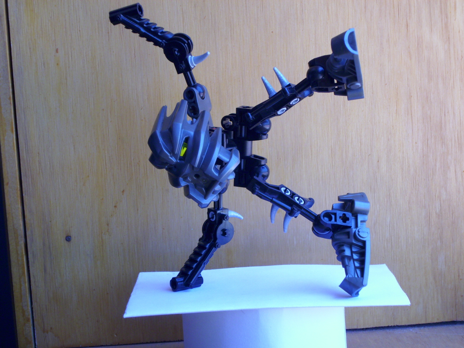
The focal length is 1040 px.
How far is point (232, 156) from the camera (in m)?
0.480
